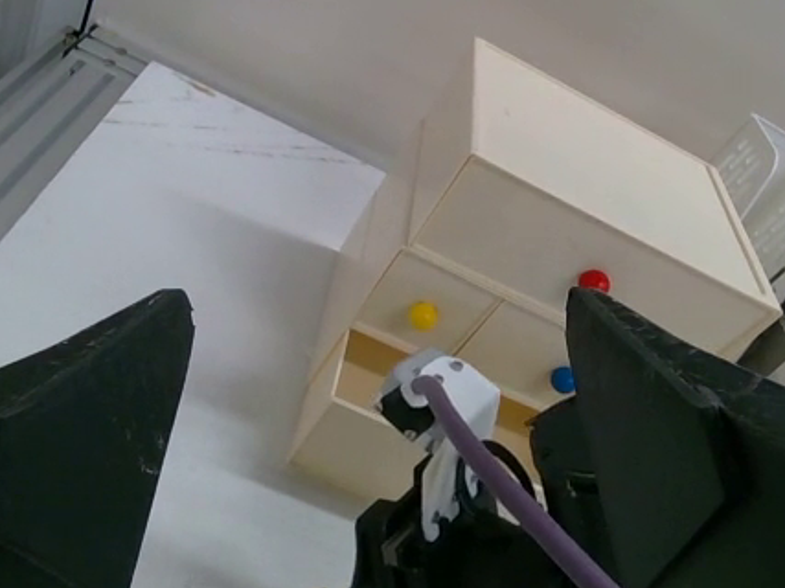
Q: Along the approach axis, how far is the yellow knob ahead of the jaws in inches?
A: about 6.6 inches
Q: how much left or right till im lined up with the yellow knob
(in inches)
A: 0.8 inches to the right
